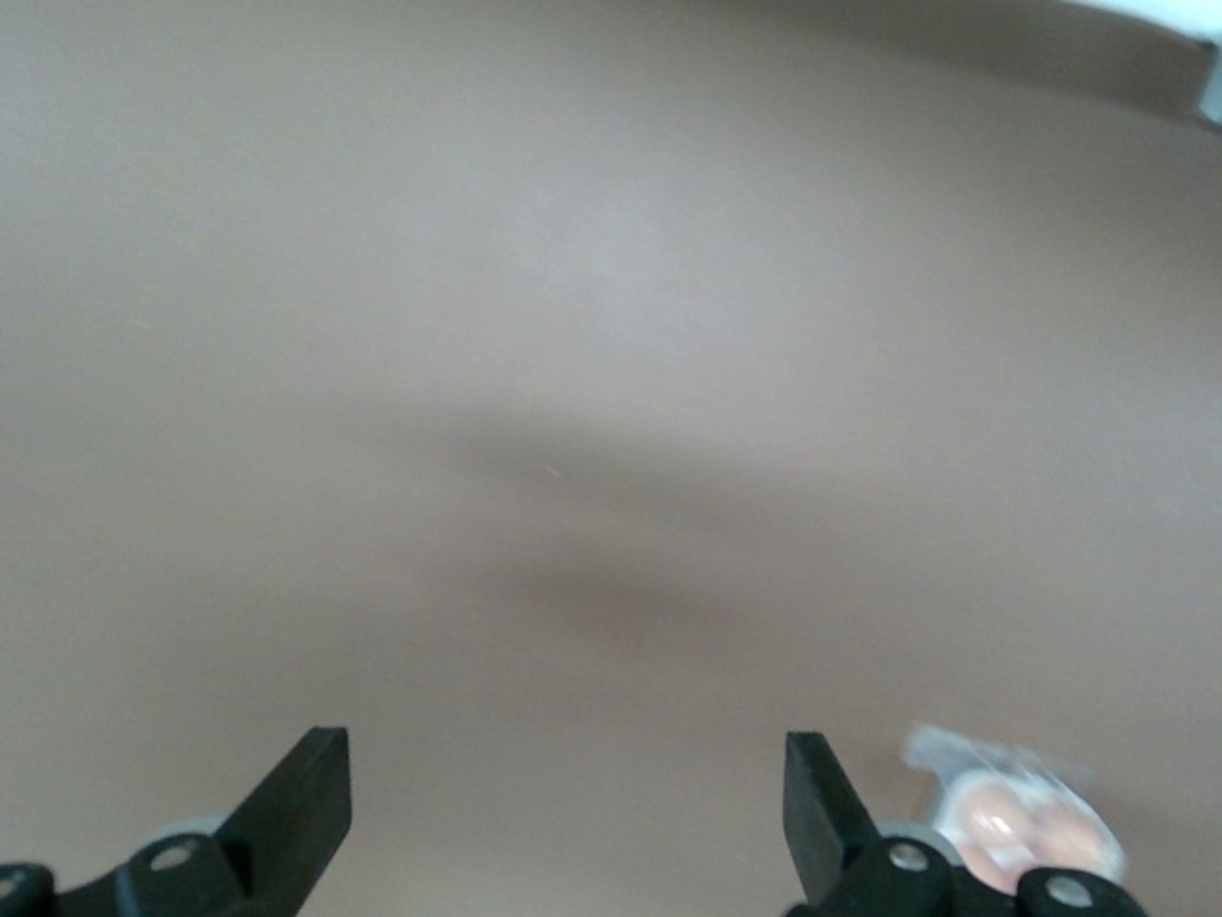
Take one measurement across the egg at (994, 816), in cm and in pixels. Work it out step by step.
Physical size: about 4.1 cm
Opposite edges: (972, 839), (1016, 794)
Size in the image = sqrt((1016 - 972)^2 + (839 - 794)^2) = 63 px
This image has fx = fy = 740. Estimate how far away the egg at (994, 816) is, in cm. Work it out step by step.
Depth = focal length * physical size / size in the image = 740 * 4.1 / 63 = 48.2 cm
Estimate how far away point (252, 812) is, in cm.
11.7
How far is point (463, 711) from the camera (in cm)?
50.6
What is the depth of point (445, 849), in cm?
52.4
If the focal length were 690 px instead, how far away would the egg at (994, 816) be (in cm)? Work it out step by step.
Depth = focal length * physical size / size in the image = 690 * 4.1 / 63 = 44.9 cm
